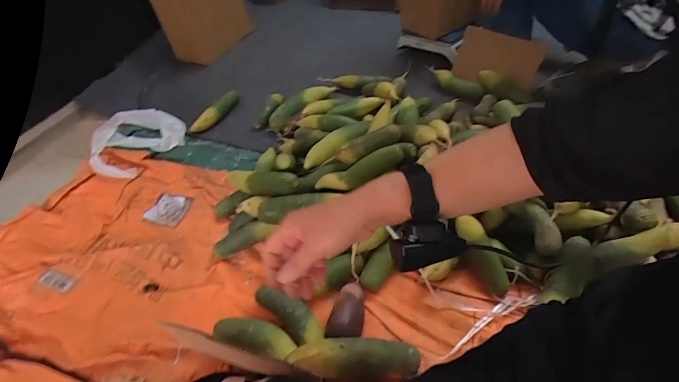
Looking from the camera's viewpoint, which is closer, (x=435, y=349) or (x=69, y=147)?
(x=435, y=349)

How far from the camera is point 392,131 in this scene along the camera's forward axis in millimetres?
854

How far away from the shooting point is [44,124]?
4.422 ft

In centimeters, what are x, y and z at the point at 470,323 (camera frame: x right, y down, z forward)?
(26.9, 27.2, 73.1)

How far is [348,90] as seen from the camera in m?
1.370

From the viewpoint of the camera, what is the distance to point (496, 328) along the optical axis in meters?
0.722

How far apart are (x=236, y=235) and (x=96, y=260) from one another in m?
0.376

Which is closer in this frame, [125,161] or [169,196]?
[169,196]

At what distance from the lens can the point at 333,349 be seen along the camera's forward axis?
62.9 centimetres

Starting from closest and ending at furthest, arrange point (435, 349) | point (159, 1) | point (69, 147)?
point (435, 349)
point (69, 147)
point (159, 1)

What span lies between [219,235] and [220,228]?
21 mm

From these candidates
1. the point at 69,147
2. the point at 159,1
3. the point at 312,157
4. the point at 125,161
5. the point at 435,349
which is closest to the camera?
the point at 435,349

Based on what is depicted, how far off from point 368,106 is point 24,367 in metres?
1.083

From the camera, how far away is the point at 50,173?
1.239 metres

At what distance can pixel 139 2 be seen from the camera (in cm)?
151.3

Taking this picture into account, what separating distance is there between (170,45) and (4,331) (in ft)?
4.342

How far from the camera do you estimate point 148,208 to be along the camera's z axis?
1059mm

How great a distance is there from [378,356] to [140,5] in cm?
168.0

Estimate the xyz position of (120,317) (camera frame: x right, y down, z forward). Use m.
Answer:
(-0.489, 0.283, 0.793)

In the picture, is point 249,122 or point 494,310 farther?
point 249,122

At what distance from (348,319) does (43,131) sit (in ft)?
4.499

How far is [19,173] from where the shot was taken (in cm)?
118.5

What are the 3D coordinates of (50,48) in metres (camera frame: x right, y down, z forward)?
(-1.202, -0.595, 1.480)
